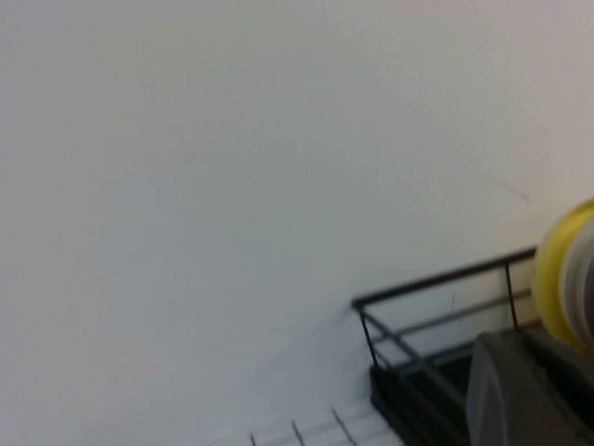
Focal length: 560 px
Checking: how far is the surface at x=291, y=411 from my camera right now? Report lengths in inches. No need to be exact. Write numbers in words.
Twenty-five inches
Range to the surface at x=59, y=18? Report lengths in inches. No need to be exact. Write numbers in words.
Nineteen inches
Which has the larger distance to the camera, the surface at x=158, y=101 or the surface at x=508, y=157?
The surface at x=508, y=157
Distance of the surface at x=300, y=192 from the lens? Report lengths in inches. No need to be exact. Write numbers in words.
Twenty-two inches
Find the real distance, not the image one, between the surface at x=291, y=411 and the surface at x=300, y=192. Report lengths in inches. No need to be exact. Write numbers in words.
Ten inches
